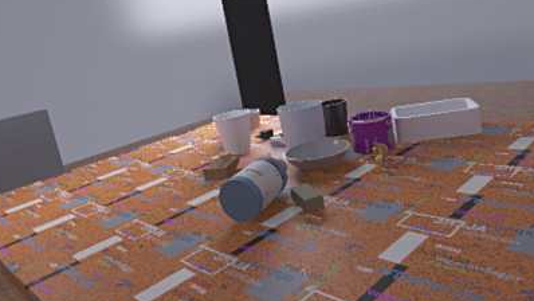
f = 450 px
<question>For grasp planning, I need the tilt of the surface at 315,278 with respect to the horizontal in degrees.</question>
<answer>0°</answer>
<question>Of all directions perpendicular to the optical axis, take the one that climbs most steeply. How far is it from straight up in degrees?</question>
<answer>15°</answer>
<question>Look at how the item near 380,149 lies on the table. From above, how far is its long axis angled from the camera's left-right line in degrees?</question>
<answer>72°</answer>
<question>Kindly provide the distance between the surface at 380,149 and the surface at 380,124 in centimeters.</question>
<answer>6 cm</answer>
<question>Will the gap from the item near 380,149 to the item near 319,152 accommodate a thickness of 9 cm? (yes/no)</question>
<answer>No</answer>
